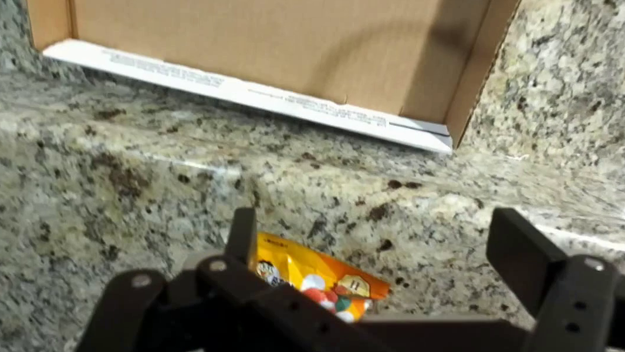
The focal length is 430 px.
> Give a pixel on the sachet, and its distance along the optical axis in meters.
(316, 275), 0.27 meters
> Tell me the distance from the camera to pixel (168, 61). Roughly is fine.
The z-distance from the camera to pixel (168, 61) is 0.35 meters.
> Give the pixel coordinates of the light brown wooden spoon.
I don't see any light brown wooden spoon in this image.
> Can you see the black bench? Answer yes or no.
No.
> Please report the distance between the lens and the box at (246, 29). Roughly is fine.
By my estimate, the box at (246, 29) is 0.33 meters from the camera.
